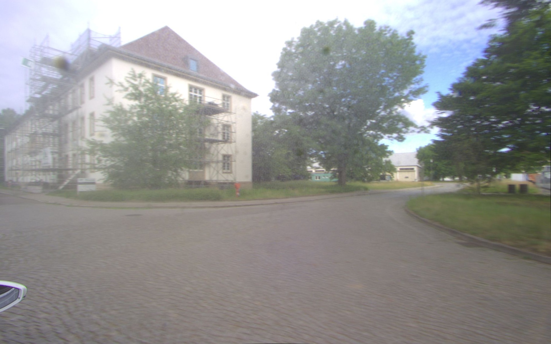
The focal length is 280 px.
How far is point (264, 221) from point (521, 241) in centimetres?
703

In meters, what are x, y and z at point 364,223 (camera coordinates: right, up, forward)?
(3.11, -1.56, 9.87)

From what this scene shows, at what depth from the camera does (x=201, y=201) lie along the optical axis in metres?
18.1

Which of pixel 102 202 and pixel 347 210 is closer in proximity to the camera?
pixel 347 210

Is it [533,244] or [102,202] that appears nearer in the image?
[533,244]

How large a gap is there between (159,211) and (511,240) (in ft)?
42.7

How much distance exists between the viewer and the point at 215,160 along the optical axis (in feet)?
107

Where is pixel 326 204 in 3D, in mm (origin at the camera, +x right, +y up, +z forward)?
(2978, -1524, 16464)

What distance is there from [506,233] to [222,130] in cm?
2967

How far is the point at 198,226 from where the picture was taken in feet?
29.1

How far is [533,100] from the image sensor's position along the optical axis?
573 inches

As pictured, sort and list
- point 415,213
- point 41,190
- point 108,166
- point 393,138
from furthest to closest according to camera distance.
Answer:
point 393,138 → point 41,190 → point 108,166 → point 415,213

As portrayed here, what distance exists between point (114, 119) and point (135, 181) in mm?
5053

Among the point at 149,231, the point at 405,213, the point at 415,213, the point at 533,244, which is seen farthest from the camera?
the point at 405,213

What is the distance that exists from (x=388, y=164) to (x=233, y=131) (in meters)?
37.4

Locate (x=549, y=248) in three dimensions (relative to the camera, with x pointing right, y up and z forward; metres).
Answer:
(5.59, -1.40, 5.75)

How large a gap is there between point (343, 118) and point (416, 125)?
7375 mm

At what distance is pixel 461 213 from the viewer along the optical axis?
10.8 metres

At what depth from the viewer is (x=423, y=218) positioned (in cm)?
1101

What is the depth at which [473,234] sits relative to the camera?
7.67 m

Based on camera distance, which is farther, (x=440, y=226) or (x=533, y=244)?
(x=440, y=226)

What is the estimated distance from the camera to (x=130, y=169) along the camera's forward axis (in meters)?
19.6

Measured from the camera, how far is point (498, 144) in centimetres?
1952
